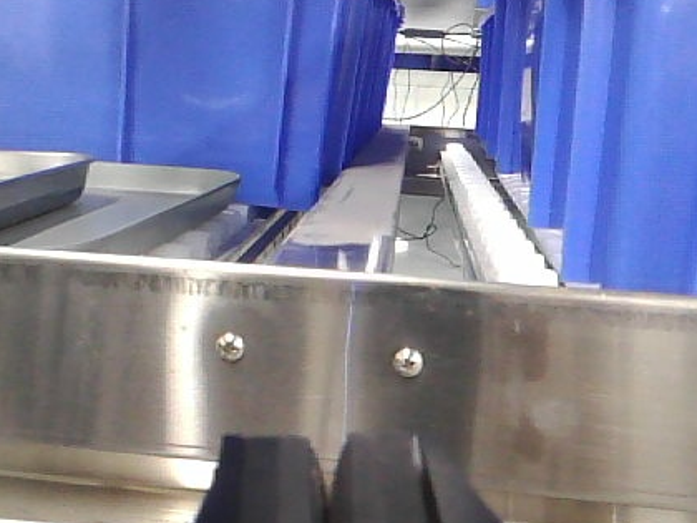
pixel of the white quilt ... no white quilt in view
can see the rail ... yes
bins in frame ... yes
